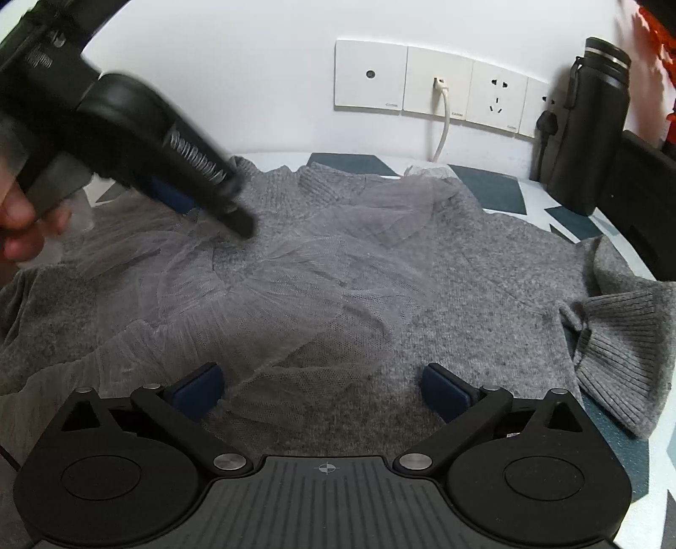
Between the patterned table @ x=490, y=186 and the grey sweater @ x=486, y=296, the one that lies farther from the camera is the patterned table.
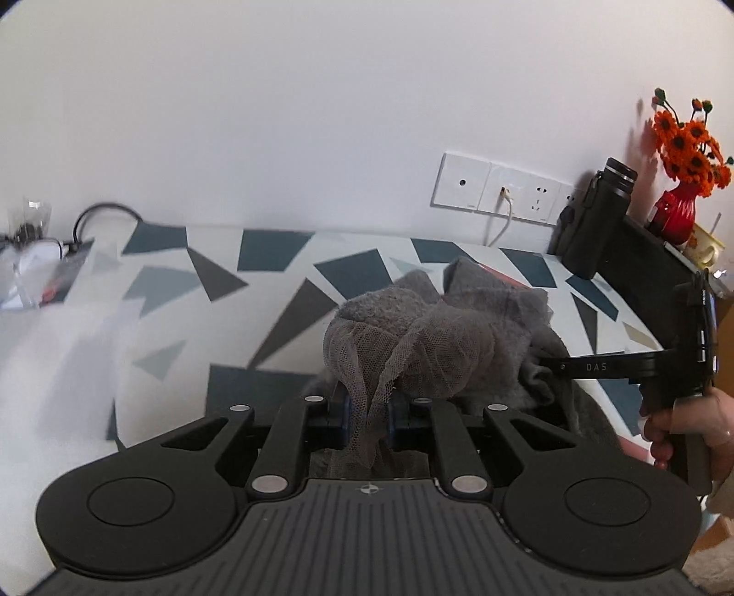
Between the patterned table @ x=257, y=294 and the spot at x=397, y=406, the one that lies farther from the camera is the patterned table @ x=257, y=294.
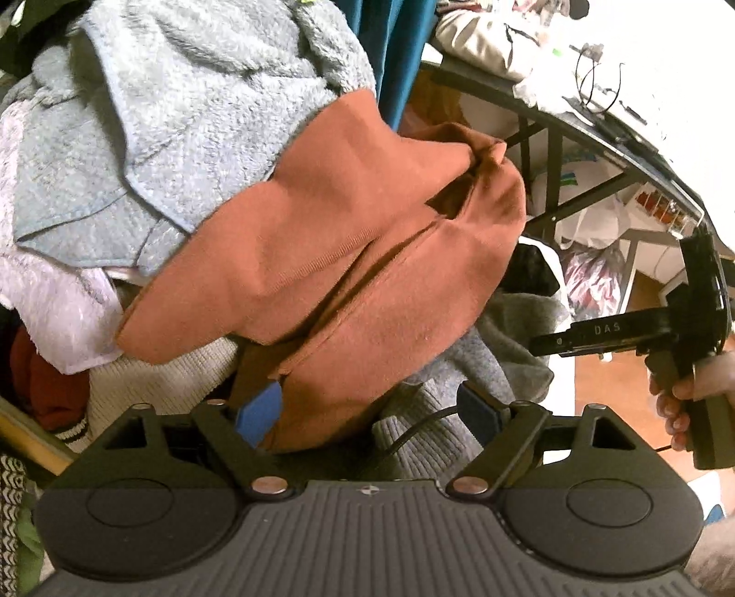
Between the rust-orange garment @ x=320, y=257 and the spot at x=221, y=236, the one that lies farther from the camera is the rust-orange garment @ x=320, y=257.
